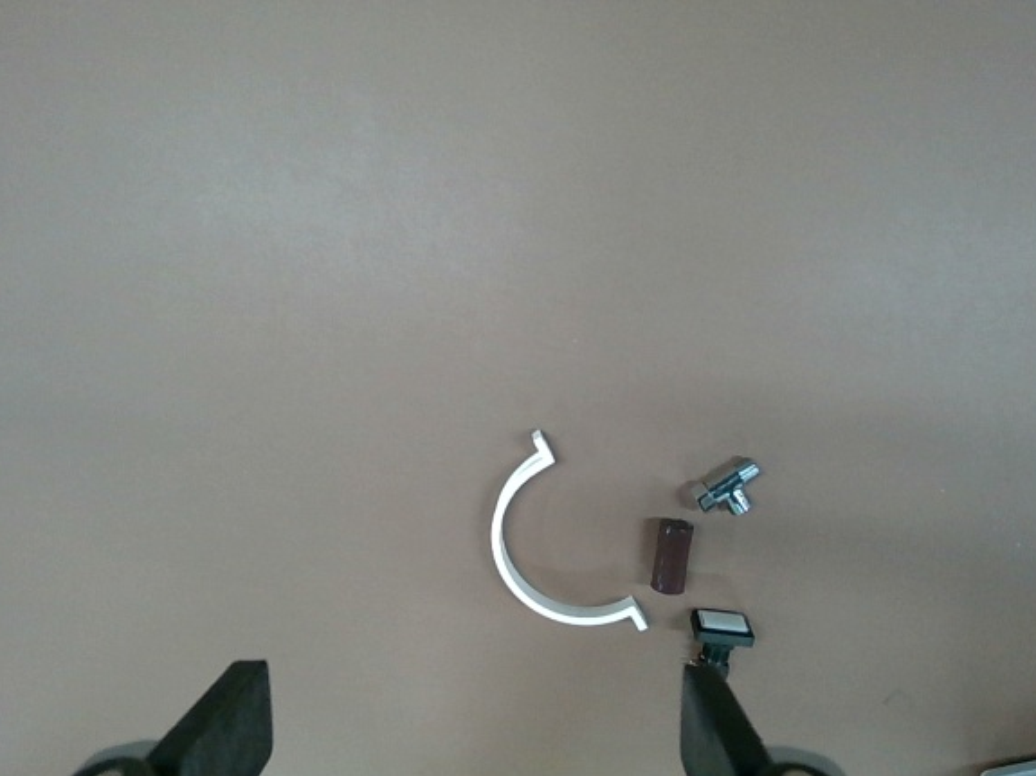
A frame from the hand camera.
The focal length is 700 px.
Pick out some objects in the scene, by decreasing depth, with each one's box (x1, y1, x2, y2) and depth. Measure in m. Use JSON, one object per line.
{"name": "white curved plastic part", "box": [490, 430, 649, 632], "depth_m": 0.614}
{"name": "dark brown cylinder", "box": [650, 519, 694, 594], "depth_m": 0.599}

